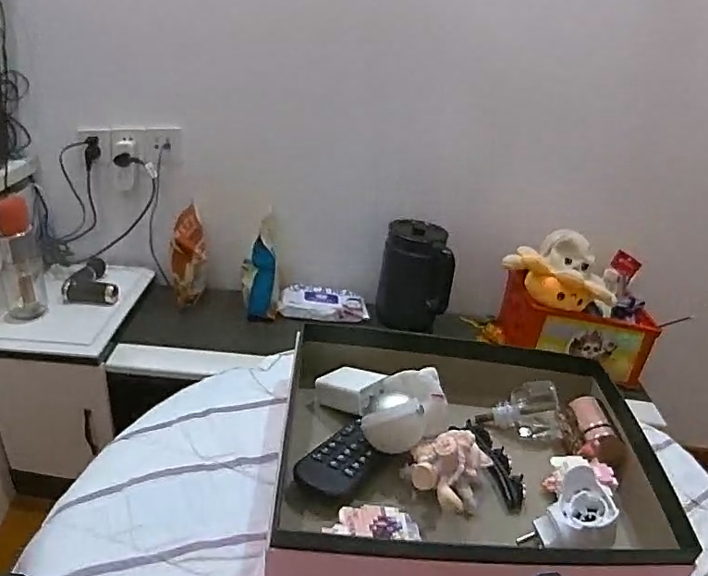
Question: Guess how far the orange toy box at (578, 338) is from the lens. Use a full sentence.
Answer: The orange toy box at (578, 338) lies at roughly 1143 millimetres from the camera.

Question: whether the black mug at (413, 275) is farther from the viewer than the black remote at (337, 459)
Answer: yep

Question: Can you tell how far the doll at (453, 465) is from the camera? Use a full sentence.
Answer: The doll at (453, 465) appears at a camera distance of 354 millimetres.

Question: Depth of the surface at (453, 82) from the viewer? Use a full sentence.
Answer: From the viewpoint of this photo, the surface at (453, 82) is 1172 millimetres away.

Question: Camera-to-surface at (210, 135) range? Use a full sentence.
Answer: The estimated depth of the surface at (210, 135) from the camera is 1207 millimetres.

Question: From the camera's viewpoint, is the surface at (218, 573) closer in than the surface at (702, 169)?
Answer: yep

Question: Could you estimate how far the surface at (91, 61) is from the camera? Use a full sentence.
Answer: The distance between the lens and the surface at (91, 61) is 1121 millimetres.

